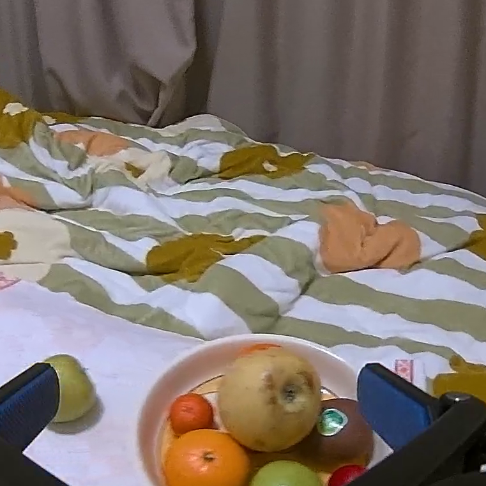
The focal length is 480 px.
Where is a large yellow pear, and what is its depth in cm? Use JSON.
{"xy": [270, 401], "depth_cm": 28.5}
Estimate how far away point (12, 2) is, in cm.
142.1
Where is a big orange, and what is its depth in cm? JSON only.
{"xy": [206, 463], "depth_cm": 28.8}
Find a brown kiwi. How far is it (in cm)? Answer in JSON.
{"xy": [345, 432], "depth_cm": 31.1}
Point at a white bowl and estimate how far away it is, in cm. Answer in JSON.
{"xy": [151, 425], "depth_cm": 34.7}
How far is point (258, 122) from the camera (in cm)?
147.5
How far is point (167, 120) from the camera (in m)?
1.49
